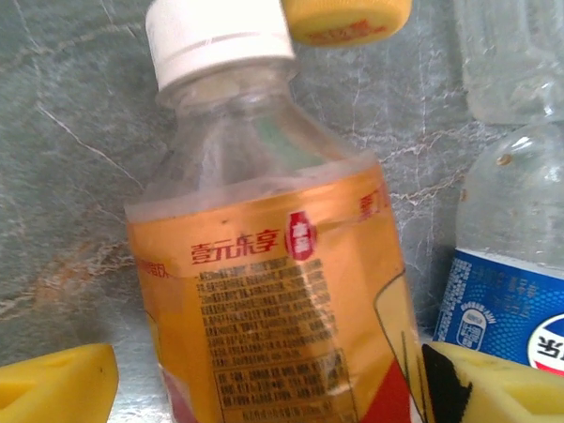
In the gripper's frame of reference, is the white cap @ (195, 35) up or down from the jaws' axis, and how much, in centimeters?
7.4 up
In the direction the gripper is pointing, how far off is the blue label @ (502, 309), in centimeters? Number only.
2.3
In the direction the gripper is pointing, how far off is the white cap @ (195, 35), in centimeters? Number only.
1.1
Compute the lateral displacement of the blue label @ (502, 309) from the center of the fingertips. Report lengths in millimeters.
74 right
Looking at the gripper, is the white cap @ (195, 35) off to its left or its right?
left
